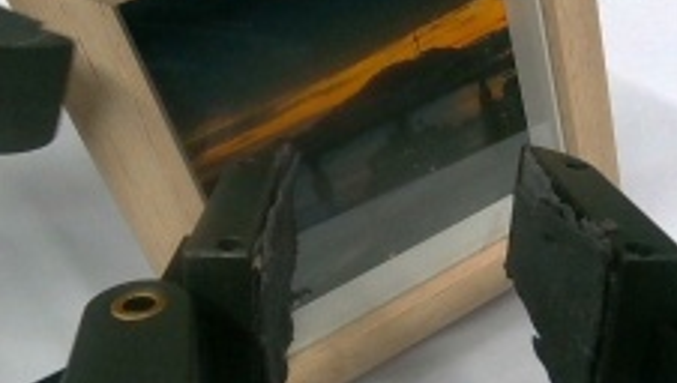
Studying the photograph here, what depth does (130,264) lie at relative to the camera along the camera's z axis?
21.0cm

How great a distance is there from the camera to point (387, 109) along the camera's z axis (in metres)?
0.139

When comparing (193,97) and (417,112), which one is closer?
(193,97)

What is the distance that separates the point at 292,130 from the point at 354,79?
0.054ft

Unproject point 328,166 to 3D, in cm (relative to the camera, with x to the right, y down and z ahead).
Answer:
(-0.2, -0.6, 13.9)

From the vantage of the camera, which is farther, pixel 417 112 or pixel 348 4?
pixel 417 112

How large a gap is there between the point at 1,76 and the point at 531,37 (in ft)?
0.369

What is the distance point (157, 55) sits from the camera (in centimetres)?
9.9

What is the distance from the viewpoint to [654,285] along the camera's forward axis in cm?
7.0

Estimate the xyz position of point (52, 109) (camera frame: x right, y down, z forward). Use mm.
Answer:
(-45, -13, 102)

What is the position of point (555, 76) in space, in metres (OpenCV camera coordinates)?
(0.053, -0.028, 0.157)

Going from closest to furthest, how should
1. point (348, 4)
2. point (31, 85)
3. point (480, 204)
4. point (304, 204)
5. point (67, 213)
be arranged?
point (31, 85) → point (348, 4) → point (304, 204) → point (480, 204) → point (67, 213)

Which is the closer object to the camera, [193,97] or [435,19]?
[193,97]

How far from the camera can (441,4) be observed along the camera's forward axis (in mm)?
130

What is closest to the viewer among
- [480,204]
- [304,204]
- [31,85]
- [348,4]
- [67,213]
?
[31,85]

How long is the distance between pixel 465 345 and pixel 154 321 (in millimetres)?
126

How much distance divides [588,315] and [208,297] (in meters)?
0.043

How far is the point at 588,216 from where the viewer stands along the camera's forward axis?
0.077 metres

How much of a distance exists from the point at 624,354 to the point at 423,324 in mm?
94

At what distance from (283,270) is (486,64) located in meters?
0.088

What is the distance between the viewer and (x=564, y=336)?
0.270 feet

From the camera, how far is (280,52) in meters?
0.115

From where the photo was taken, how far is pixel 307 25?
116 millimetres
